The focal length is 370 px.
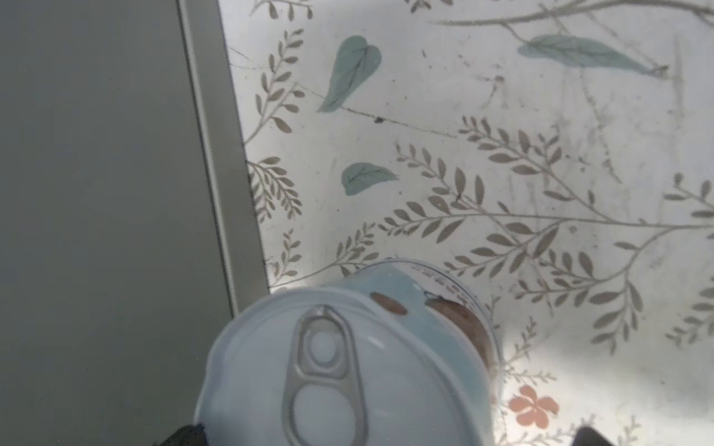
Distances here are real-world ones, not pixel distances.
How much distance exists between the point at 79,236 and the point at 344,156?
8.8 centimetres

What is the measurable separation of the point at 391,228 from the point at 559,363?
0.073m

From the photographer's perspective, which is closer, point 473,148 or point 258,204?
point 473,148

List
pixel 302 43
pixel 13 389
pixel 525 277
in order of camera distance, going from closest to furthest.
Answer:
pixel 13 389, pixel 525 277, pixel 302 43

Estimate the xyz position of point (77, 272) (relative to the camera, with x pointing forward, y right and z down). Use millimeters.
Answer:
(107, -75, 13)

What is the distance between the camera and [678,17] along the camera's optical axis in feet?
0.341

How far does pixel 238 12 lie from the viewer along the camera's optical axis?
172mm

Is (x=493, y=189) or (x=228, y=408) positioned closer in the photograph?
(x=228, y=408)

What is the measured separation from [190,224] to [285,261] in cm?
4.0

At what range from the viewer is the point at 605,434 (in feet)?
0.367

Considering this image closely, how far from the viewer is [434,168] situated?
136 mm

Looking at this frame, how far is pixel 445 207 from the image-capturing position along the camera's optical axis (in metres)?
0.134

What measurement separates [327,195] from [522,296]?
8.3 centimetres

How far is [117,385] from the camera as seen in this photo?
0.109m

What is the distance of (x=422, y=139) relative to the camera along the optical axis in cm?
13.7

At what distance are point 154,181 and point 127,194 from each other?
0.011 m

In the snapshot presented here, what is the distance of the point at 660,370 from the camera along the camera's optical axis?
0.106m

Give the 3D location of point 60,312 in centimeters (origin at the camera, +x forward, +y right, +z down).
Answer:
(10.1, -7.5, 2.2)

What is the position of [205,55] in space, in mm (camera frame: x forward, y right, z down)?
(164, -63, -65)

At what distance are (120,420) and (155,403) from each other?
0.011m

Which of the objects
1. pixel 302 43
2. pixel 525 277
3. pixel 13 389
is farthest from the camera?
pixel 302 43

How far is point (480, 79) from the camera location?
0.128 metres

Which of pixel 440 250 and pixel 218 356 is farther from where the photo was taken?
pixel 440 250
